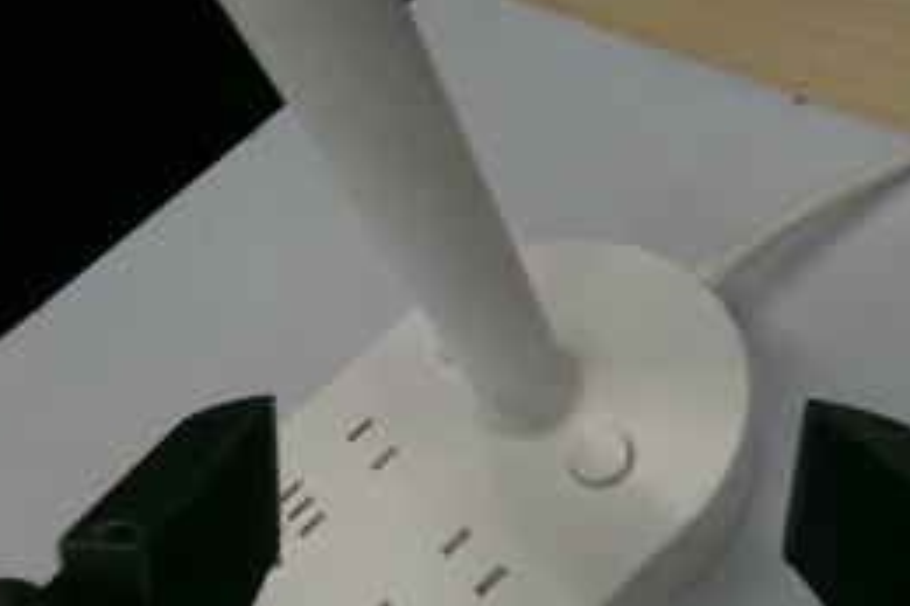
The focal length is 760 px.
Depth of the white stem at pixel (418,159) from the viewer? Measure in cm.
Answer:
~11.6 cm
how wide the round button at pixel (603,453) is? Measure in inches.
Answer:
~0.5 in
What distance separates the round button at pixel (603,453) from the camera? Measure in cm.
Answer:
~16.7 cm
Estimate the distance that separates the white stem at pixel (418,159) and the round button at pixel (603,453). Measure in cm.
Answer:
~8.0 cm
